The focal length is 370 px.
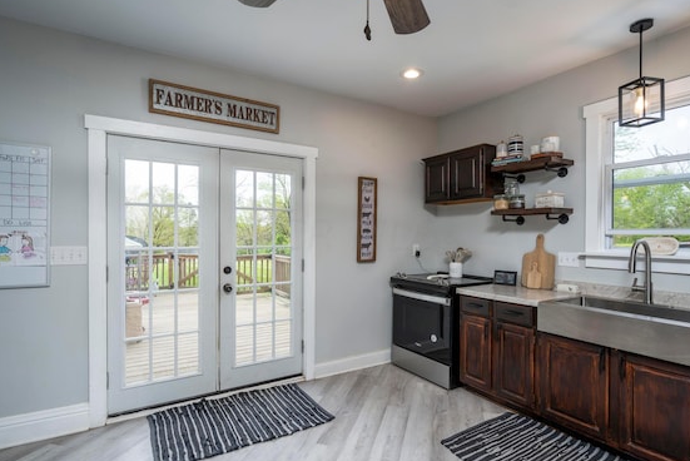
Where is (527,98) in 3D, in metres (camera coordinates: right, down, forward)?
(1.69, -1.22, 3.39)

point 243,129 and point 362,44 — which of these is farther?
point 243,129

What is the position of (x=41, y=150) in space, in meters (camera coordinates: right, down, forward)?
(-2.00, -0.53, 2.54)

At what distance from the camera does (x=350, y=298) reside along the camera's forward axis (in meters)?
3.75

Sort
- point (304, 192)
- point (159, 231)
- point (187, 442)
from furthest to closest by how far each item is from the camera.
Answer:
point (304, 192) > point (159, 231) > point (187, 442)

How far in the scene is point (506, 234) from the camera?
357 cm

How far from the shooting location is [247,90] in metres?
3.24

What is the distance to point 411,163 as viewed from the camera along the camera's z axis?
13.7 ft

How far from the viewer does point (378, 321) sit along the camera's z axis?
12.9 ft

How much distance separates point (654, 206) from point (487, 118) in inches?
66.3

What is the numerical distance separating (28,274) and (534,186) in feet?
13.0

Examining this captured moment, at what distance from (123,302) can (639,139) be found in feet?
13.2

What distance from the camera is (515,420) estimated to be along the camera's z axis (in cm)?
268

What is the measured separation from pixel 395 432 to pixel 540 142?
2.69 m

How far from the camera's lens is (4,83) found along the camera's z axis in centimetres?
245

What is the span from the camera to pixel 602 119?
287 centimetres

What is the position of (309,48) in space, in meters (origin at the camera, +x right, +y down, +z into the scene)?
(-0.26, -1.35, 2.79)

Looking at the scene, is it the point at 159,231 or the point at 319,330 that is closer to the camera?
the point at 159,231

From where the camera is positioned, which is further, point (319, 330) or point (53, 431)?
point (319, 330)

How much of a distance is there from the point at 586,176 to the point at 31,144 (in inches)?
158

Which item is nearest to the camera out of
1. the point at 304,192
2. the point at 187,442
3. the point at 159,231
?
the point at 187,442

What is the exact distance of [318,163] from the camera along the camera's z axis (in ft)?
11.7

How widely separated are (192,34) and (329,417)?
2.90 metres
